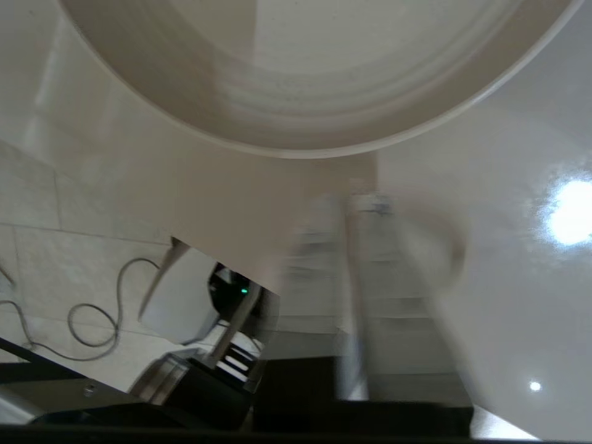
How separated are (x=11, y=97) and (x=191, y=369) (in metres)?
0.408

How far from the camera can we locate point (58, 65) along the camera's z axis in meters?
0.165

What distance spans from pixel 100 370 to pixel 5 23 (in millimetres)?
1514

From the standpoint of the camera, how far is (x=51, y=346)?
1.448 meters

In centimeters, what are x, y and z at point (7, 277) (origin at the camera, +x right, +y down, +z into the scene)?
(-99.8, 19.1, 139.9)

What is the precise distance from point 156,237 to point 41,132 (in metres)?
1.082

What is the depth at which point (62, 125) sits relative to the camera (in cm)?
17.3

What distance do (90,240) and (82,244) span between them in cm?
3.6

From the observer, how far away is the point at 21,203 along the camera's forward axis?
130.0 cm

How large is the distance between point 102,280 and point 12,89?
1.269 metres

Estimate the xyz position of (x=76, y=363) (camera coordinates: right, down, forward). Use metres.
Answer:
(-0.790, 0.511, 1.449)

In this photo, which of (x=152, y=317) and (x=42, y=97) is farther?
(x=152, y=317)

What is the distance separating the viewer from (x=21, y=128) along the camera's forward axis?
17.8 centimetres

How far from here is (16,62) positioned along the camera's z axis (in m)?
0.168

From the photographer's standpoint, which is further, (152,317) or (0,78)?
(152,317)

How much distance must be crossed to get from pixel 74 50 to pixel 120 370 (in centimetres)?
146.7

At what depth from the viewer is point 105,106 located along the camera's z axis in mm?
167

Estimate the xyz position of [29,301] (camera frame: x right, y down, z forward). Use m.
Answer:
(-0.932, 0.280, 1.410)

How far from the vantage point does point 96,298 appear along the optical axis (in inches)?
52.33

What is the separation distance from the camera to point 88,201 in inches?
49.02
